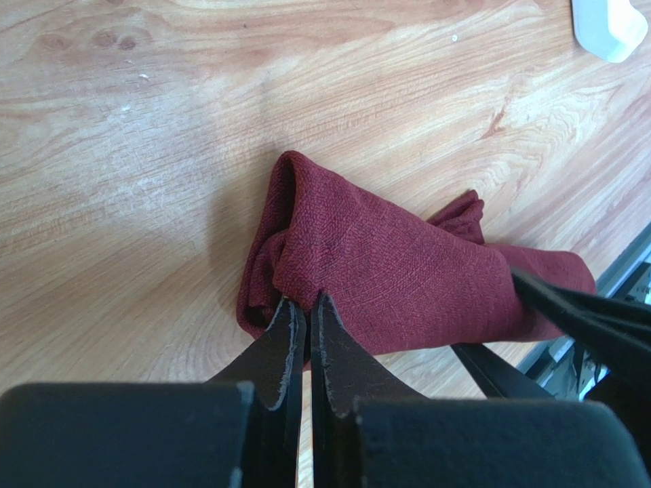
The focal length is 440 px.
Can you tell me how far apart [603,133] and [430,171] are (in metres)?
0.227

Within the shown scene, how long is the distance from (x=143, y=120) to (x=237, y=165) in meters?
0.032

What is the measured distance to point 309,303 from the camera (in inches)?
5.18

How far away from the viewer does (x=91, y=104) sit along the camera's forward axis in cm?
10.7

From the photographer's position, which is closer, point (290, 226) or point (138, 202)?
point (138, 202)

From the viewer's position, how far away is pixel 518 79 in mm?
243

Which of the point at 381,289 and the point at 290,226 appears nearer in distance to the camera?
the point at 290,226

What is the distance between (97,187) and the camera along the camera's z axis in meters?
0.113

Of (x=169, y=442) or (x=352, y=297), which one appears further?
(x=352, y=297)

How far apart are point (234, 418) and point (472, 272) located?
181 millimetres

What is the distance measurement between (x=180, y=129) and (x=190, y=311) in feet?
0.187

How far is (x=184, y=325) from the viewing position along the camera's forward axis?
0.461 feet

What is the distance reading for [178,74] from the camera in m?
0.120

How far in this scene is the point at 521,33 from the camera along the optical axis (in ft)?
0.765

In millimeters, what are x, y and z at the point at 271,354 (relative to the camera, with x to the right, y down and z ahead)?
(-11, 23, 91)

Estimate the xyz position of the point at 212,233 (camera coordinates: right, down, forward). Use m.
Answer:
(-0.036, -0.003, 0.139)

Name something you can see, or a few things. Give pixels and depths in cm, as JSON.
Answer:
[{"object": "napkin", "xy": [380, 274], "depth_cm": 16.4}]

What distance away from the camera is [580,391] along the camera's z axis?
46.4 cm
